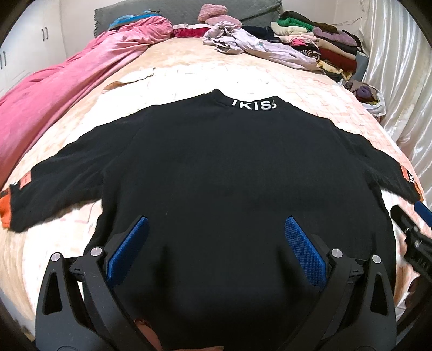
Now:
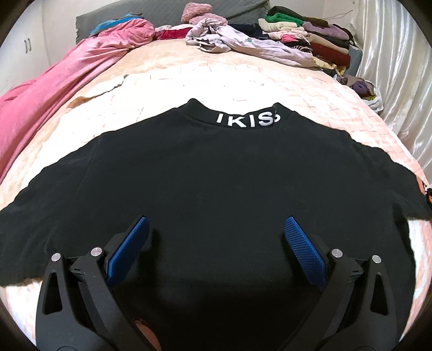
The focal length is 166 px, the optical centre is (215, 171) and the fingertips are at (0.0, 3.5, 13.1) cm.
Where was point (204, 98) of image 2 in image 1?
[223, 89]
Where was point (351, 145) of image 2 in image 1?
[333, 130]
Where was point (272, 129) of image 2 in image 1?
[270, 113]
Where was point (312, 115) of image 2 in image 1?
[303, 107]
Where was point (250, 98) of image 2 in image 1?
[256, 92]
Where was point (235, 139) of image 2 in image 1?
[244, 115]
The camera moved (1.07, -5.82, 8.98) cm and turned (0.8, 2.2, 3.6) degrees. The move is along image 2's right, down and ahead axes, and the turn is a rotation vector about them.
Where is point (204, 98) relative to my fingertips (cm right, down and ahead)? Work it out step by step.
Same point in image 1: (223, 89)
Lens distortion: small
With the camera's turn undone = (223, 89) rotated by (-0.8, -2.2, -3.6) degrees = (212, 92)
Disparity in x = 212 - 204 = 8 px, too small to triangulate
Estimated depth: about 26.4 cm
Right of the camera: about -2.0 cm
Down from the camera: about -12.5 cm
Offset = (right, down, depth) - fingertips = (-2.0, -12.5, 26.4) - (0.0, 3.5, 13.1) = (-2.0, -16.0, 13.3) cm
Between the fingers? no
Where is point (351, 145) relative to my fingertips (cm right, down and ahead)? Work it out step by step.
Same point in image 1: (333, 130)
Lens distortion: too large to triangulate
Estimated depth: about 18.8 cm
Right of the camera: about 20.7 cm
Down from the camera: about -4.1 cm
Offset = (right, down, depth) - fingertips = (20.7, -4.1, 18.8) - (0.0, 3.5, 13.1) = (20.7, -7.6, 5.7) cm
Between the fingers? no
